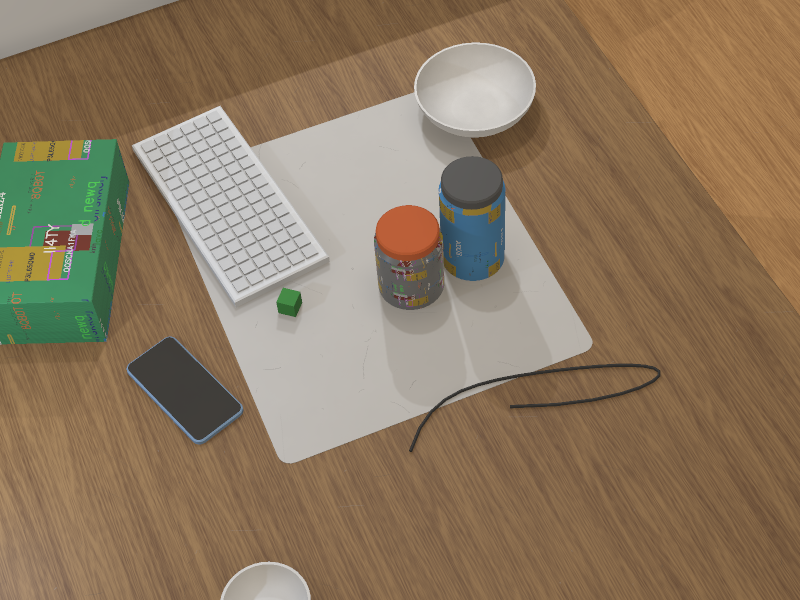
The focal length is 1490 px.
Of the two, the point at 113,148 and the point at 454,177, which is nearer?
the point at 454,177

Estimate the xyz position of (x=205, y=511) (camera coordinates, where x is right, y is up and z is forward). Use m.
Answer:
(-0.215, -0.233, 1.648)

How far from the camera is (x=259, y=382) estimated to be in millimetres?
1743

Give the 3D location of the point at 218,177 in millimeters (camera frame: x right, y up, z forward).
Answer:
(-232, 157, 1909)

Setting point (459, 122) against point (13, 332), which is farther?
point (459, 122)

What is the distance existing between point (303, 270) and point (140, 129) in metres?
0.34

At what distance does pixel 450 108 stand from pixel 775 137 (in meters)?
1.12

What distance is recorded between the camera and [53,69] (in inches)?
81.23

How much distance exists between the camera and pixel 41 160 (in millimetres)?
1852

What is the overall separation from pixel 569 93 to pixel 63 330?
2.399 ft

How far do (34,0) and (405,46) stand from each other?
508 millimetres

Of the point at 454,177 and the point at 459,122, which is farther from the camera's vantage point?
the point at 459,122

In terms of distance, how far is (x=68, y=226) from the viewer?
178.8 centimetres

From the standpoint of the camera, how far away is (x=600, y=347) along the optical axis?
175.0 cm

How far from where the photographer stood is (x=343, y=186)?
1.91 metres

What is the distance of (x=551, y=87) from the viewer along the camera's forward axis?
1997mm

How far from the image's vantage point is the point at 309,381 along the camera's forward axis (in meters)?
1.74
